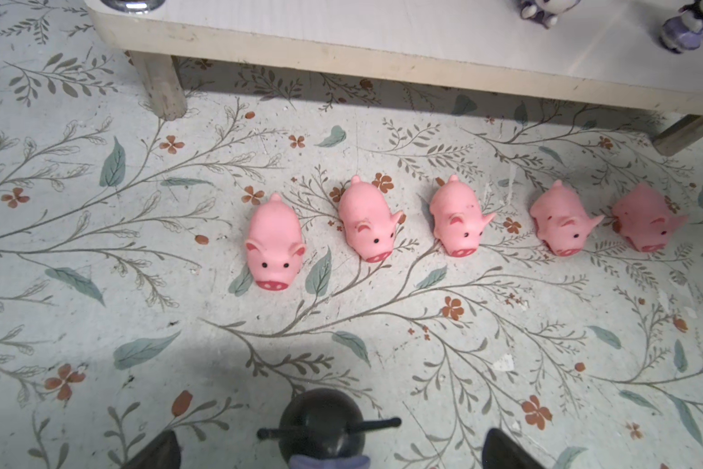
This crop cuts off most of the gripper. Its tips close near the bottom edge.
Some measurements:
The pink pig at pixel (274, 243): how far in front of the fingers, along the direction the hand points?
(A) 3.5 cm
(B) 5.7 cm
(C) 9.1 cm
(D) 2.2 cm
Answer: C
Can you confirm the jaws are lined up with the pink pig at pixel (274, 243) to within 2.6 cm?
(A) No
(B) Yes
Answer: A
